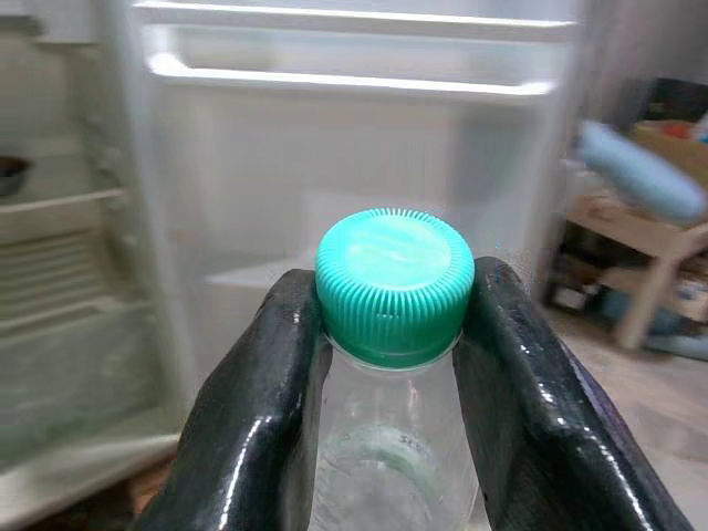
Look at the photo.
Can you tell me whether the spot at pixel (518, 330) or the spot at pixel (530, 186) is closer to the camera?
the spot at pixel (518, 330)
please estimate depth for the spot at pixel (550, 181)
38.6 centimeters
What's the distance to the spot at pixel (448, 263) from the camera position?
8.2 centimeters
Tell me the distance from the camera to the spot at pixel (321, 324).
8.1 centimeters
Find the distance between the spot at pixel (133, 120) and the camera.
39.3 centimeters
